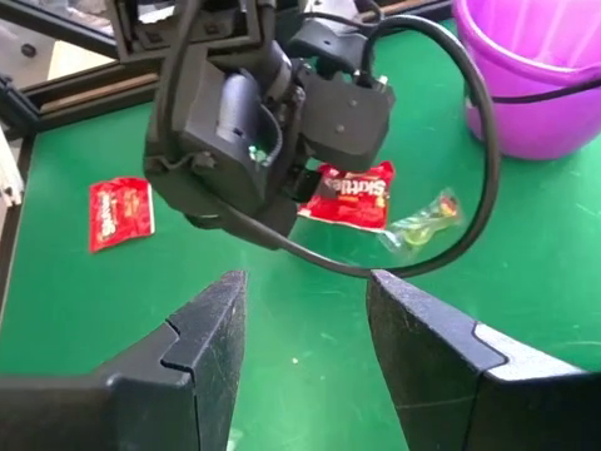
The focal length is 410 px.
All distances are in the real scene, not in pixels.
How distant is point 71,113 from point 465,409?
57.6 centimetres

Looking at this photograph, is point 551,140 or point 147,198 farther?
point 147,198

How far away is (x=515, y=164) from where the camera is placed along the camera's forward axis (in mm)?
387

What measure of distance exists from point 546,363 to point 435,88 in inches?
16.93

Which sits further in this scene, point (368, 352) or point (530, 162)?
point (530, 162)

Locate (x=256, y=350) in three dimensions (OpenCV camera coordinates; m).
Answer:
(-0.038, 0.106, 0.347)

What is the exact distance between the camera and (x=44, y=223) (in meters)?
0.450

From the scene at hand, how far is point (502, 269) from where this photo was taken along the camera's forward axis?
1.135 feet

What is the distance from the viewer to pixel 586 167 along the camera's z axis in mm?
375

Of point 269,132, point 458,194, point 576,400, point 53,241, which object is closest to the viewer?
point 576,400

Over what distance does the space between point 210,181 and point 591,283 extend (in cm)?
30.9

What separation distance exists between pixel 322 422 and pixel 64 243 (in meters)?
0.327

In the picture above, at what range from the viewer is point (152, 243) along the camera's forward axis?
1.353 feet

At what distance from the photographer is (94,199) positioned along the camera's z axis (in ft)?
1.466

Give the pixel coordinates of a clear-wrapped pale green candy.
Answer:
(420,226)

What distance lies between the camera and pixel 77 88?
530mm

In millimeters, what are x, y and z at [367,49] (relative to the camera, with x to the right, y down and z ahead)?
(50, -132, 309)

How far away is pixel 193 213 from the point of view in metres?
0.229
